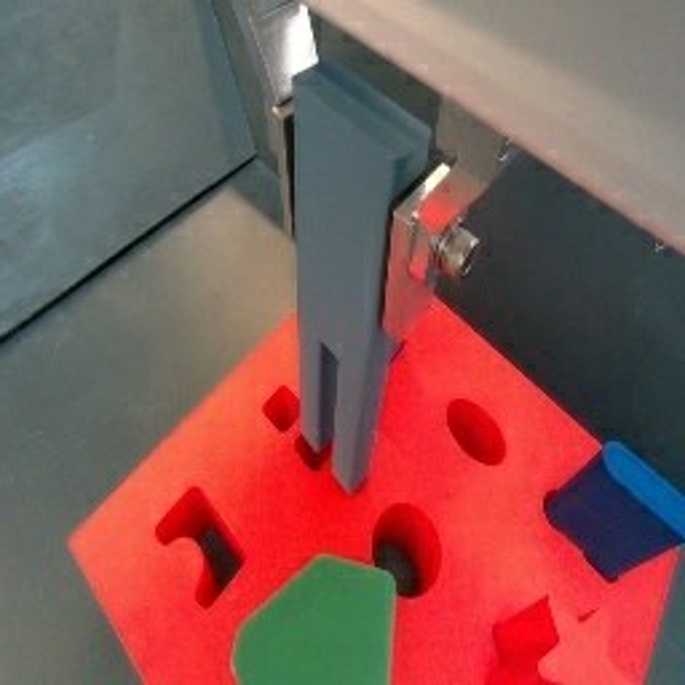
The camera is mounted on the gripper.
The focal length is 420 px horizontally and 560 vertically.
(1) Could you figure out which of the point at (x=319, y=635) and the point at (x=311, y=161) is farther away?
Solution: The point at (x=311, y=161)
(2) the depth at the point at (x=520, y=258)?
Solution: 29 cm
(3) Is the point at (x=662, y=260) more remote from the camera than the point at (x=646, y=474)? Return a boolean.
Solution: True
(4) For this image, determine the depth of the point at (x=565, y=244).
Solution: 27 cm
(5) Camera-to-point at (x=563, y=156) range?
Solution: 7 cm
